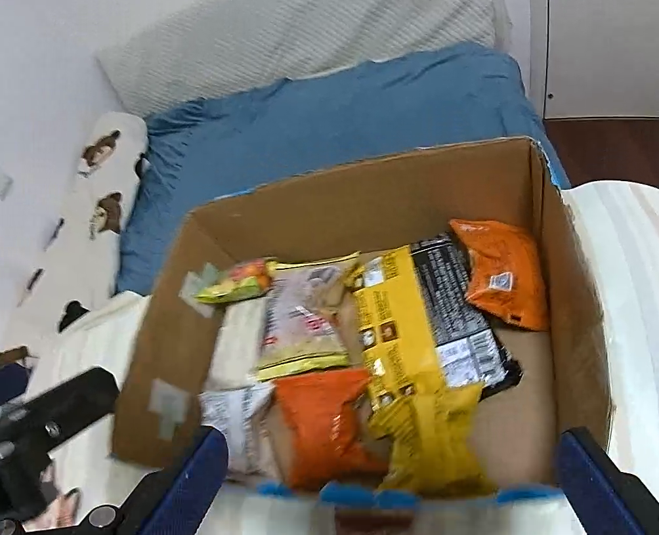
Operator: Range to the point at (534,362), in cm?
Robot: 29.9 cm
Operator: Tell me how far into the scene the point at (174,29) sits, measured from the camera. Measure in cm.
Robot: 123.2 cm
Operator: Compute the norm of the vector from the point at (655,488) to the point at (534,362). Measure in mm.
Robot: 154 mm
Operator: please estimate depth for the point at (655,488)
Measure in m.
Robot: 0.199 m
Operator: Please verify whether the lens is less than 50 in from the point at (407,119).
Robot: Yes
